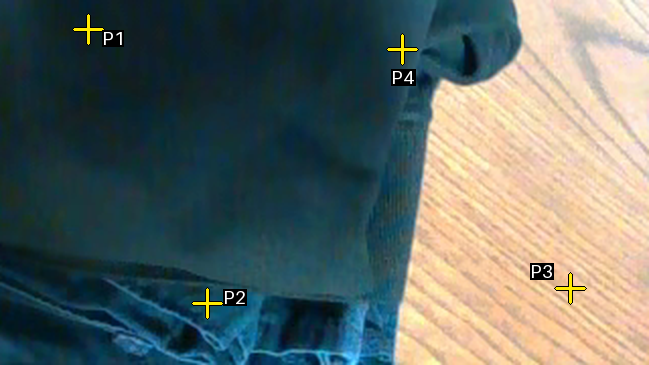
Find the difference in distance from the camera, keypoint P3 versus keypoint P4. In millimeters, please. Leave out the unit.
237
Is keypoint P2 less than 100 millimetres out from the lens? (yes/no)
No
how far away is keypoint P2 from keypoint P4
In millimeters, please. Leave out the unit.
96
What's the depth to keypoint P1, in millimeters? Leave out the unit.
158
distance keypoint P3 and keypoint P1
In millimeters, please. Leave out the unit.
362
